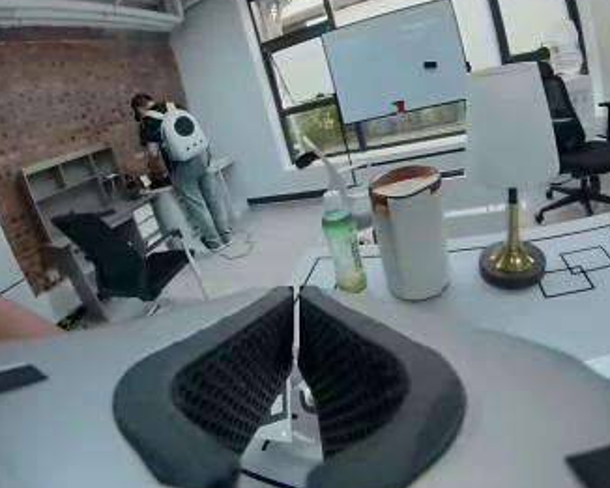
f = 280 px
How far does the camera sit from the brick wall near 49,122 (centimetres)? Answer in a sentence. Along the camera's viewing axis, the brick wall near 49,122 is 172.1 centimetres out.
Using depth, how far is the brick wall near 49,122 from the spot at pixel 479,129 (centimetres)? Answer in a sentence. As the crow flies, the brick wall near 49,122 to the spot at pixel 479,129 is 286.3 centimetres.
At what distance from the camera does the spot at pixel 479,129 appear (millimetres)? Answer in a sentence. The spot at pixel 479,129 lies at roughly 368 millimetres from the camera.
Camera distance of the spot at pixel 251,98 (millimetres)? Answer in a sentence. In camera coordinates, the spot at pixel 251,98 has a depth of 2920 millimetres.
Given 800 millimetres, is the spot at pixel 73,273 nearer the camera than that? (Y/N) N
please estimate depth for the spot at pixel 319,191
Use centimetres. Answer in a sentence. From the viewpoint of this photo, the spot at pixel 319,191 is 332.1 centimetres away.
